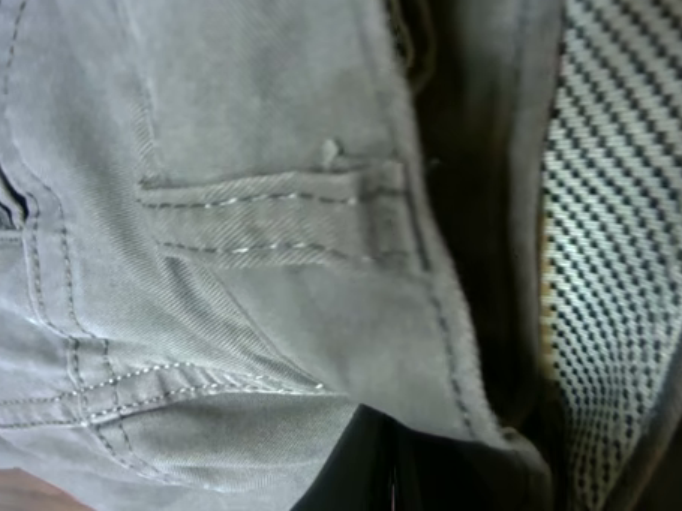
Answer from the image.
Q: In order to align with the grey fabric seen at 249,107, should the arm translate left or right? Format: JSON
A: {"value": "left"}
Q: Which direction, up or down in its own view, must the hand go to point right at the grey fabric seen at 249,107? Format: JSON
A: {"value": "up"}
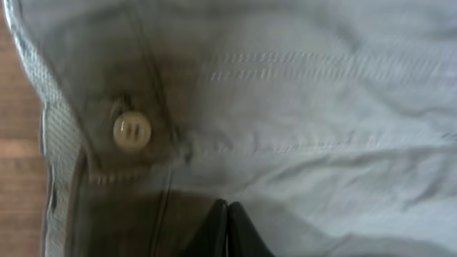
Q: In order to align with the grey cloth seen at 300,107, should the arm translate left or right? Format: JSON
A: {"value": "right"}
Q: Which direction, up or down in its own view, must the hand go to point right at the pale button? Format: JSON
A: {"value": "up"}
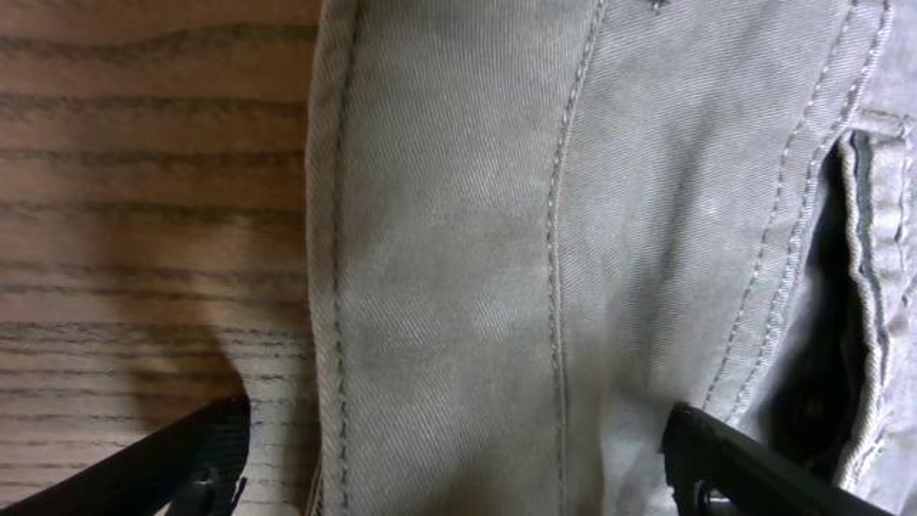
Q: In order to align with the hem seams seen at 553,258, should the arm translate left or right? Format: JSON
A: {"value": "right"}
Q: Which direction, up or down in its own view, must the hand go to point right at the hem seams seen at 553,258? Format: JSON
A: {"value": "up"}
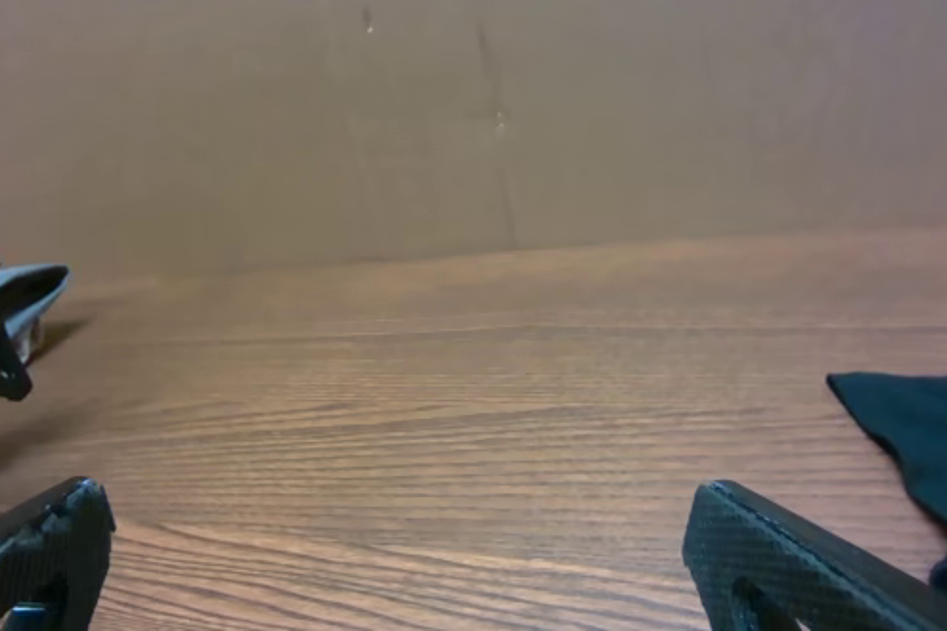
Q: In order to align with the black garment seen at 940,442, should the arm translate left or right? Format: JSON
A: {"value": "right"}
